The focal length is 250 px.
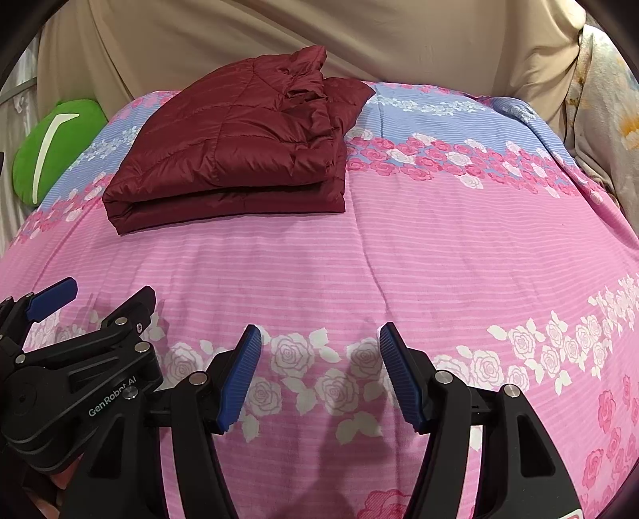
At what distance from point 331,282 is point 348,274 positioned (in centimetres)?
1.3

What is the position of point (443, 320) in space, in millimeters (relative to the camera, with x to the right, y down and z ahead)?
(81, 34, 147)

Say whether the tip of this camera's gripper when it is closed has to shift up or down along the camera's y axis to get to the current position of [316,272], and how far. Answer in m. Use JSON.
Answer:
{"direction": "up", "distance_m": 0.034}

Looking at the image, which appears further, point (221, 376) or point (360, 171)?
point (360, 171)

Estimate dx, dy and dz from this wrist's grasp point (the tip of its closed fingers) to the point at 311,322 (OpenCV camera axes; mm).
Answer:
(-7, -4, 20)

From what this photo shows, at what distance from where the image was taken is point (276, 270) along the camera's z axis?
175 millimetres

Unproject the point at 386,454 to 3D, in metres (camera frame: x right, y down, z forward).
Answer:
(0.033, 0.095, 0.097)

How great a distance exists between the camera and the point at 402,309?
0.501 feet

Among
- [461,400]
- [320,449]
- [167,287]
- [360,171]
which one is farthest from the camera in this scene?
[360,171]

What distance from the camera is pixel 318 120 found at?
187mm

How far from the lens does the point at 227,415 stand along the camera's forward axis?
0.067 metres

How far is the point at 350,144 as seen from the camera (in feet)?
0.993

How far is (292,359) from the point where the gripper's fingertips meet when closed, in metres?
0.024

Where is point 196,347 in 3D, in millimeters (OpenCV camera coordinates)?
(-80, 50, 139)

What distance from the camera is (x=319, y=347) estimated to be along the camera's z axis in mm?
138

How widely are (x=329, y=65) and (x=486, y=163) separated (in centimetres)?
41.2

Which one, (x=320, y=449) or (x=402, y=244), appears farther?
(x=402, y=244)

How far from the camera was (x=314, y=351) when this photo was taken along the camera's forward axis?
0.137m

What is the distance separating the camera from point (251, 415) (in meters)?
0.112

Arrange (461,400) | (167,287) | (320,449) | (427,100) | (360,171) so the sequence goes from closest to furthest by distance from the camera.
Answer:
(461,400) → (320,449) → (167,287) → (360,171) → (427,100)

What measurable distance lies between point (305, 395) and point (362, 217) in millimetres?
148

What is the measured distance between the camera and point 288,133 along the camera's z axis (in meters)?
0.183

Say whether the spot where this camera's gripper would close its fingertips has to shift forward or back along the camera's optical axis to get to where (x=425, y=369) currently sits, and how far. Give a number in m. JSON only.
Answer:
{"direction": "back", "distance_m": 0.046}

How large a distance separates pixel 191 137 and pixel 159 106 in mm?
402

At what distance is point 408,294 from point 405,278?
14mm

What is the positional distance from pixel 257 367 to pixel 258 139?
6.81 inches

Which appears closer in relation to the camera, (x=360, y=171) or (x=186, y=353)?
(x=186, y=353)
